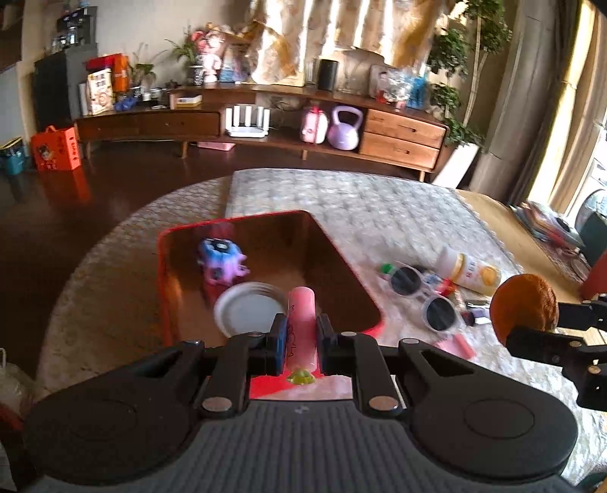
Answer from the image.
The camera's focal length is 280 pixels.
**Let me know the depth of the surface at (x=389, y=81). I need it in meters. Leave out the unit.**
1.42

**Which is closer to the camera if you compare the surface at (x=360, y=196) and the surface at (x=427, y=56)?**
surface at (x=360, y=196)

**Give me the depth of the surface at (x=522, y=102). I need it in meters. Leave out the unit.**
1.18

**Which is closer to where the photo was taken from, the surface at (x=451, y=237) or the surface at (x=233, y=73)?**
surface at (x=451, y=237)

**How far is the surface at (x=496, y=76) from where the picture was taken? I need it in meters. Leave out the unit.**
1.29

